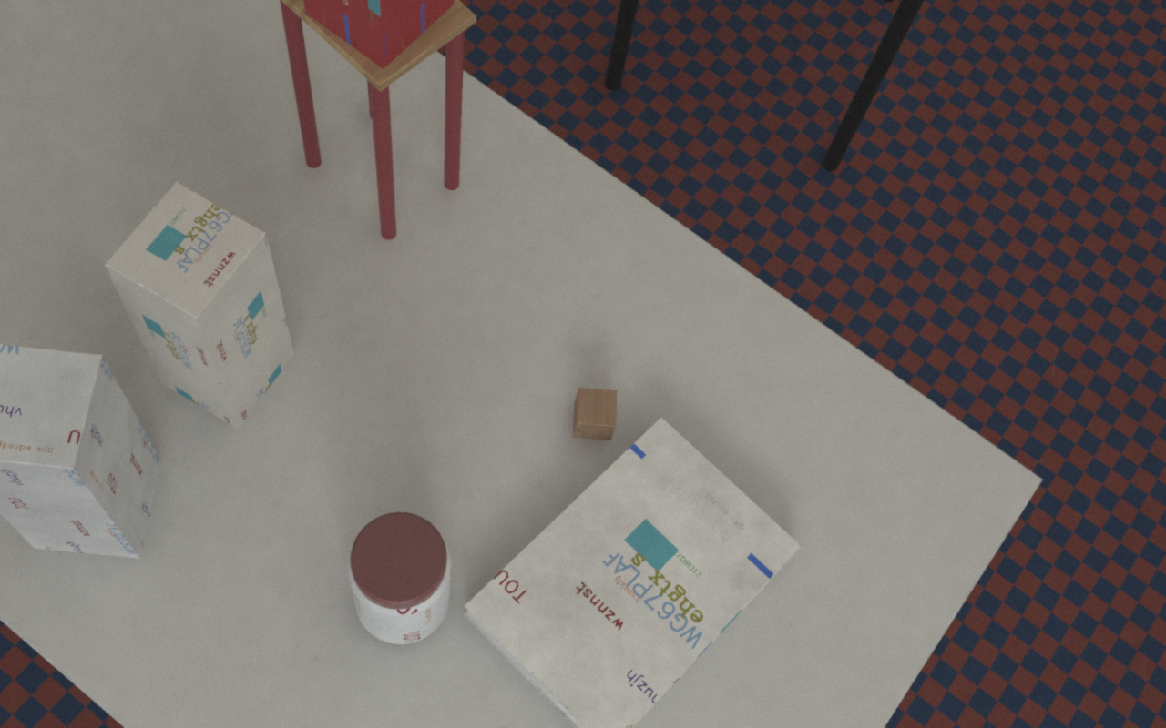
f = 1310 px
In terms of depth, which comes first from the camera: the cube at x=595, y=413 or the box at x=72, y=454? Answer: the box
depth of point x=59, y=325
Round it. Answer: approximately 100cm
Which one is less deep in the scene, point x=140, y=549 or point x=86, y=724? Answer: point x=140, y=549
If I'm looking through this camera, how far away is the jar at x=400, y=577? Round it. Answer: approximately 83cm
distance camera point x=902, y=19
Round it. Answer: approximately 179cm
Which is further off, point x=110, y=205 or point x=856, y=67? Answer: point x=856, y=67
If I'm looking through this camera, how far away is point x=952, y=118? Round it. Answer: approximately 220cm
